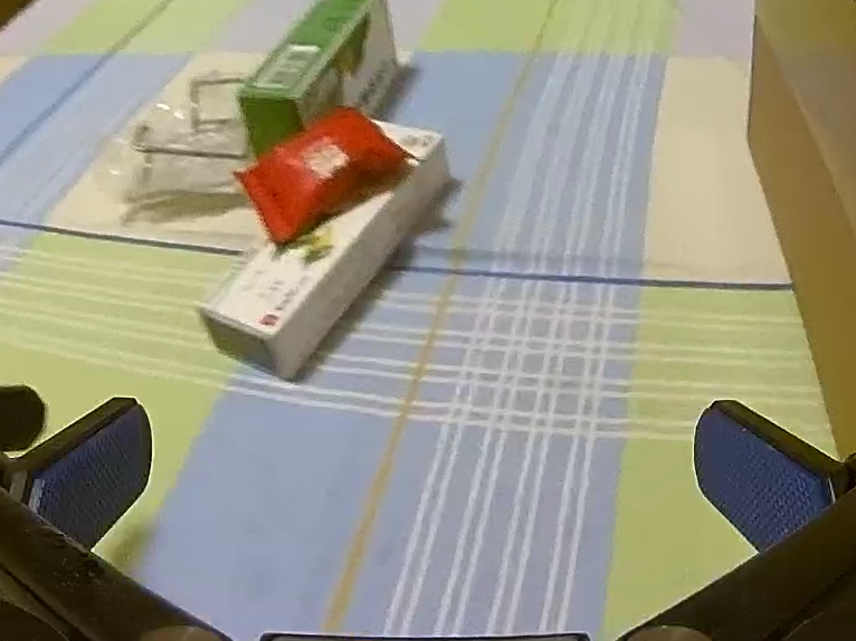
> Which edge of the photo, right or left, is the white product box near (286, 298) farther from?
right
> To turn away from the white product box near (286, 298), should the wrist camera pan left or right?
right
